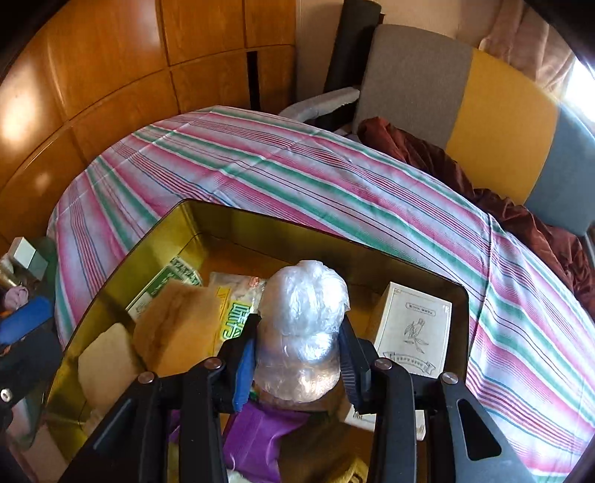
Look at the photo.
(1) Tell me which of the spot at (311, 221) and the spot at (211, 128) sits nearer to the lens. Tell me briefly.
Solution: The spot at (311, 221), I think.
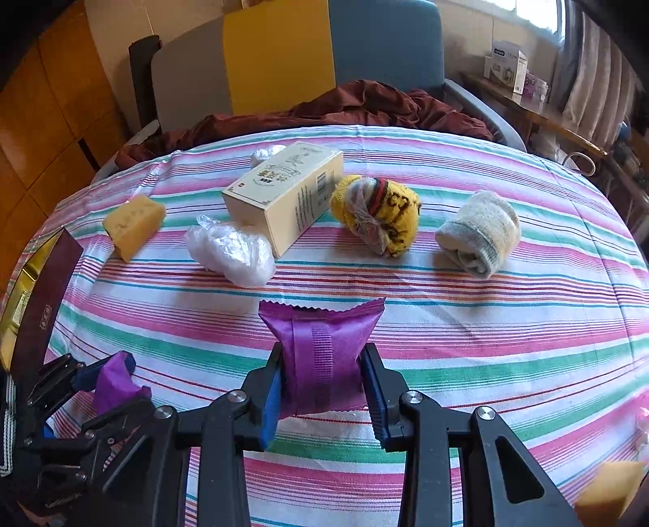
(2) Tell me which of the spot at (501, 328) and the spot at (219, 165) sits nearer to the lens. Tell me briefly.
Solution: The spot at (501, 328), I think.
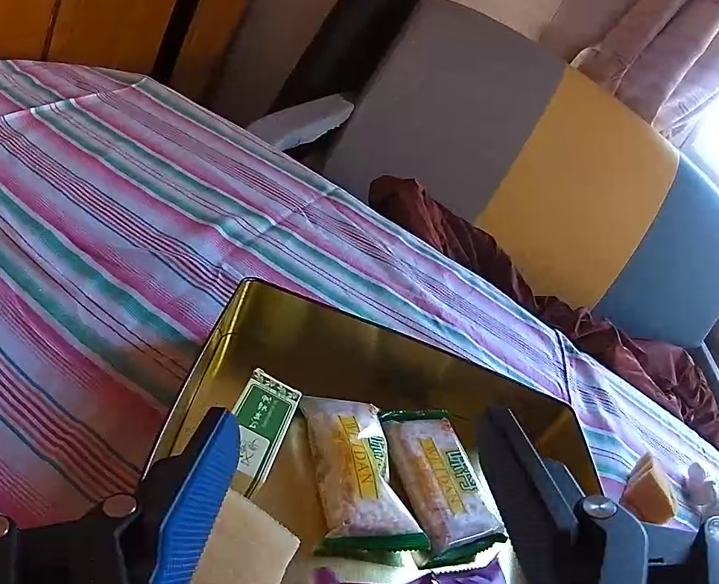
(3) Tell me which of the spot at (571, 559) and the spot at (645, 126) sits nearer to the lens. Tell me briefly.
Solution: The spot at (571, 559), I think.
